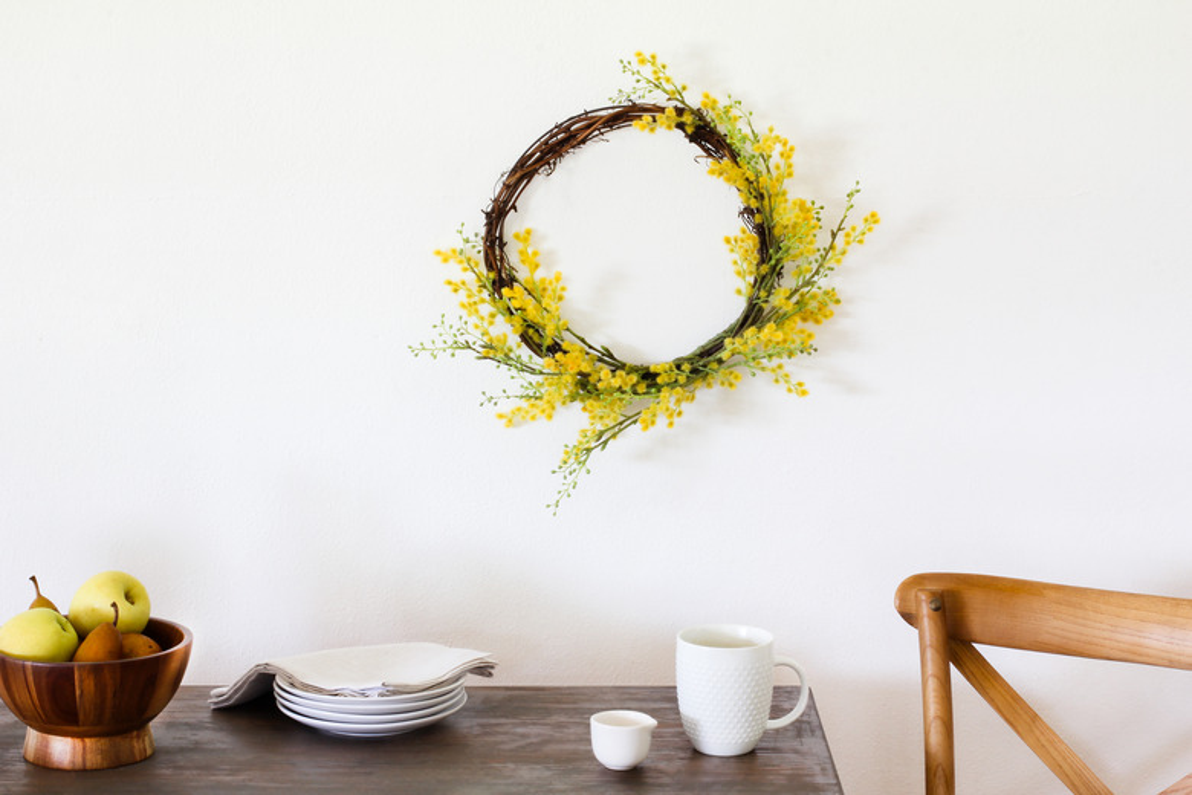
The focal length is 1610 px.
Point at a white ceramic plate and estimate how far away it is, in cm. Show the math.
Pixel: (359, 704)
Endpoints: (274, 694), (456, 696)
Span in pixels = sqrt((456 - 274)**2 + (696 - 694)**2) = 182 px
Actual span ~ 15.8 cm
Distance from the camera = focal length * actual span / span in pixels = 1610 * 15.8 / 182 = 139.8 cm
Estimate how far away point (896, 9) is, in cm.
156.9
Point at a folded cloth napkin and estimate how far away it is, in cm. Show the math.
Pixel: (358, 670)
Endpoints: (211, 691), (495, 661)
Span in pixels = sqrt((495 - 211)**2 + (691 - 661)**2) = 286 px
Actual span ~ 25.8 cm
Distance from the camera = focal length * actual span / span in pixels = 1610 * 25.8 / 286 = 145.2 cm
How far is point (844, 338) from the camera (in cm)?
158.4
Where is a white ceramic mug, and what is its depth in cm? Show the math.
Pixel: (729, 687)
Endpoints: (720, 624), (738, 754)
Span in pixels = sqrt((738 - 720)**2 + (754 - 624)**2) = 131 px
Actual span ~ 11.2 cm
Distance from the camera = focal length * actual span / span in pixels = 1610 * 11.2 / 131 = 137.6 cm
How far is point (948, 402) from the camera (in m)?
1.585
